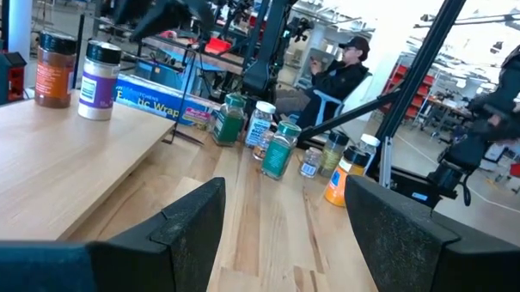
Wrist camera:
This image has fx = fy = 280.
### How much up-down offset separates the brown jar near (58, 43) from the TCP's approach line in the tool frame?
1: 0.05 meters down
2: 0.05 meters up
2: 0.05 meters up

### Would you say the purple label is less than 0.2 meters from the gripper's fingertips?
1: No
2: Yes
1: No

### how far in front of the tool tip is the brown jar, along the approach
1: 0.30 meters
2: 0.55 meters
1: 0.30 meters

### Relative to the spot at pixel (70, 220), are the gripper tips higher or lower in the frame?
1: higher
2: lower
1: higher

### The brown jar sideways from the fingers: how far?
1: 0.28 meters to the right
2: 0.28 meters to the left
2: 0.28 meters to the left

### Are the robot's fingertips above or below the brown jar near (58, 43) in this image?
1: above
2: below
2: below

